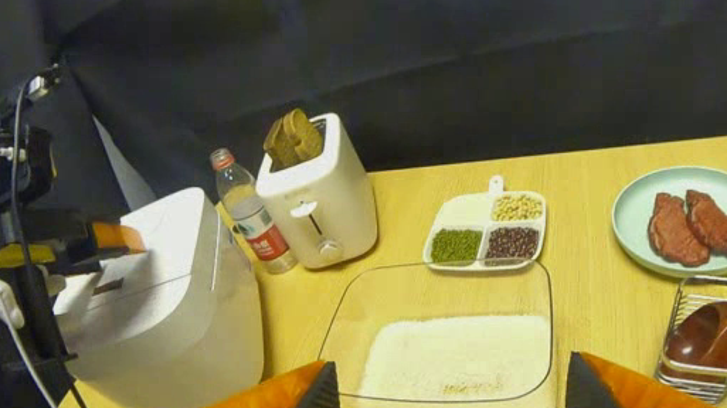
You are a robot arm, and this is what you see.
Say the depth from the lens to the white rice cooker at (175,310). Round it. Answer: Approx. 42 cm
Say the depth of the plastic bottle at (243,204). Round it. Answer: Approx. 64 cm
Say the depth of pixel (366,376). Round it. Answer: Approx. 47 cm
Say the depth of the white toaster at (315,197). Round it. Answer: Approx. 59 cm
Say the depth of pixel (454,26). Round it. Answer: Approx. 72 cm
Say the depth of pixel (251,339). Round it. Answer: Approx. 52 cm
